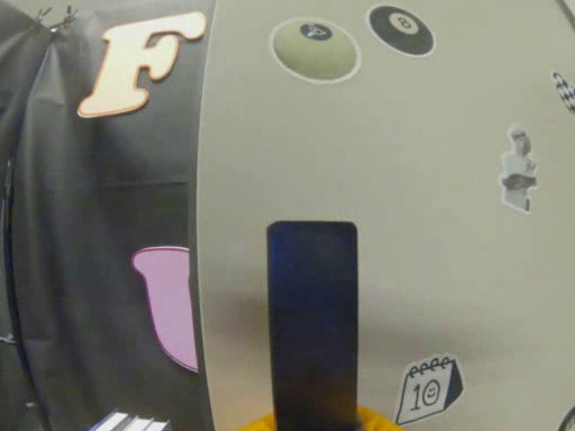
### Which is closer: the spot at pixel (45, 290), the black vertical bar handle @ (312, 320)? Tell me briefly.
The black vertical bar handle @ (312, 320) is closest.

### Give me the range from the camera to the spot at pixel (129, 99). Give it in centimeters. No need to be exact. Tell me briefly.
Maybe 65 cm.

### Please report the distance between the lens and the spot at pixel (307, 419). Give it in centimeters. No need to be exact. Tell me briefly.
I'd say 11 cm.

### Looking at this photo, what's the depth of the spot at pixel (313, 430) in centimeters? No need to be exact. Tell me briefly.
Close to 11 cm.

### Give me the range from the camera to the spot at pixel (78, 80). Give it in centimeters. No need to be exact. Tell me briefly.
It's 65 cm away.

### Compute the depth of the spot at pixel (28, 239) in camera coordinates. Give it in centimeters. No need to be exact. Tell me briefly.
The camera is 58 cm from the spot at pixel (28, 239).

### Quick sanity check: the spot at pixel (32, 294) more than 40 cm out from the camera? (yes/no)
yes

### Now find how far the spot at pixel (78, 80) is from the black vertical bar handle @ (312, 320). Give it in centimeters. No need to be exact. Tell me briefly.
Around 81 cm.

